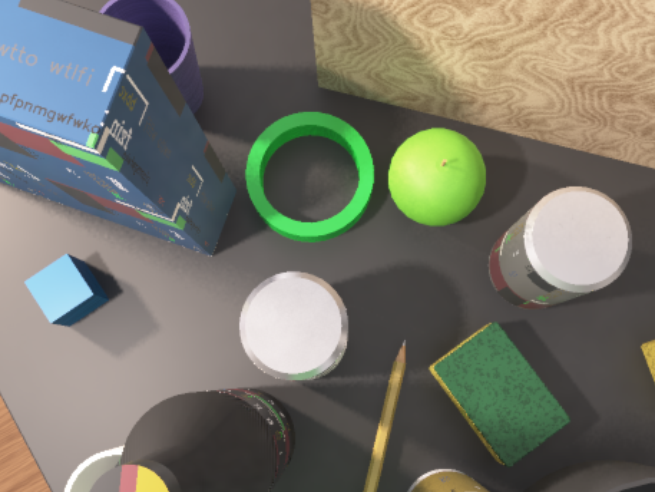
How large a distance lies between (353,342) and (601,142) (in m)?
0.240

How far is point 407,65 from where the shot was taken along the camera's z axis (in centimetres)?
51.6

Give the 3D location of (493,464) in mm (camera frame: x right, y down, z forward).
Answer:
(124, 162, 541)

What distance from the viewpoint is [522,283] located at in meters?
0.489

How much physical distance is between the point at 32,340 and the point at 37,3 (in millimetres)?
321

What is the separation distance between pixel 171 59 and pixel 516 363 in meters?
0.351

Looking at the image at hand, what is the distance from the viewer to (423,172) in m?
0.516

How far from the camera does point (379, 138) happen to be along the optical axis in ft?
1.929

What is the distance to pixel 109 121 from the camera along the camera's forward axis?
0.313 m

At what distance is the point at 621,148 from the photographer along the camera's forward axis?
21.96 inches

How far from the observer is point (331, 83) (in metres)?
0.584

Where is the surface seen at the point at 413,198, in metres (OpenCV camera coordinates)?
(0.061, -0.033, 0.523)

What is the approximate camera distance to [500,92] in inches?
20.42
